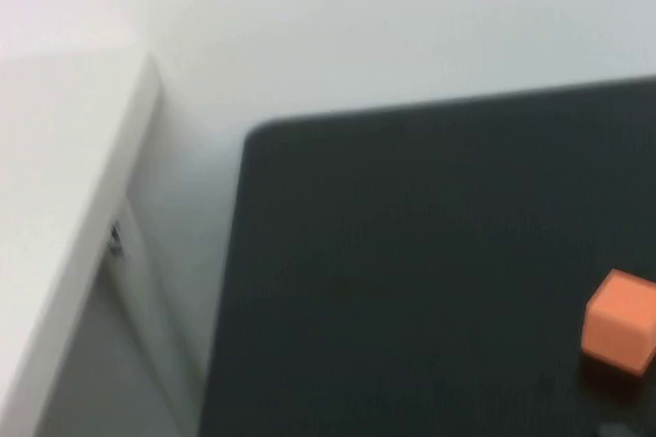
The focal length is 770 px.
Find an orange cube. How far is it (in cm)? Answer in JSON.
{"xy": [627, 316], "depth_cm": 43.9}
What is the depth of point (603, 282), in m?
0.505
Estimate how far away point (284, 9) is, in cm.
64.1
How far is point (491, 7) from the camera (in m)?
0.643
